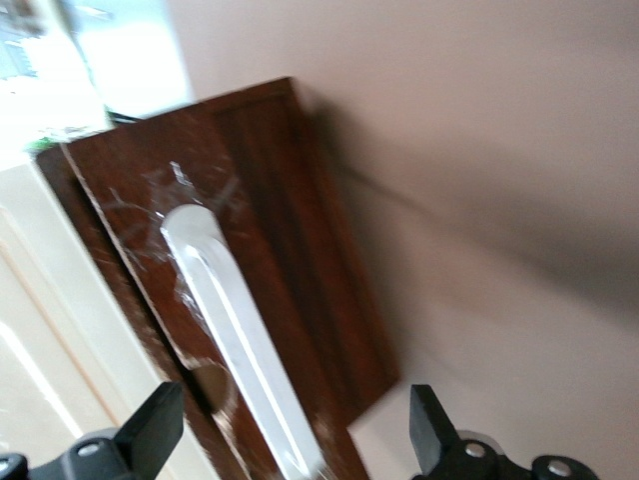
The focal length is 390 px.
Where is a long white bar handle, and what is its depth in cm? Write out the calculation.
Pixel: (234, 330)
Edges: (222, 354), (268, 332)
Size in pixels = √((268 − 222)² + (354 − 332)²) = 51 px
Actual size ≈ 3.3 cm
Depth = focal length × actual size / size in pixels = 390 × 3.3 / 51 = 25.2 cm
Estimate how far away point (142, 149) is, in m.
0.257
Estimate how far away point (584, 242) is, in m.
0.205
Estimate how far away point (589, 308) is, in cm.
22.1
